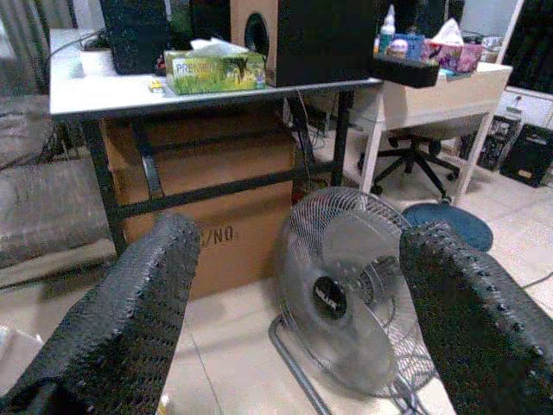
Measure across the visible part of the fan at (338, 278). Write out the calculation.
True size: about 53.2 cm
Endpoints: (323, 189), (359, 394)
Size in pixels = sqrt((359 - 323)^2 + (394 - 189)^2) = 208 px
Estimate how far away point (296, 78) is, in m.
0.797
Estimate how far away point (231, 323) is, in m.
1.106
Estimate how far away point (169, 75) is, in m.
0.733
